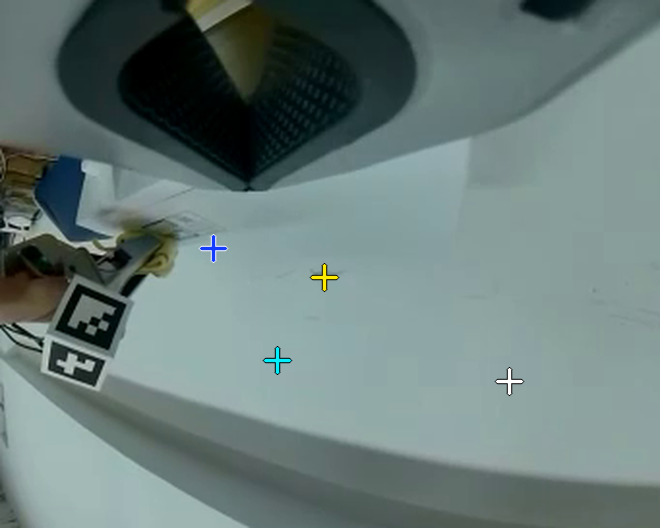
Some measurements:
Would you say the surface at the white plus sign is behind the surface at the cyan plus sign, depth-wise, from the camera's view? nope
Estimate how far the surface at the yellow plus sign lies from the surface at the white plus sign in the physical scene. roughly 39.3 centimeters
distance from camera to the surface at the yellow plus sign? It's roughly 60.4 centimeters from the lens.
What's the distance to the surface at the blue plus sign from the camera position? I'd say 71.8 centimeters.
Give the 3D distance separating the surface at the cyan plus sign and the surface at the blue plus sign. Looks like 33.6 centimeters.
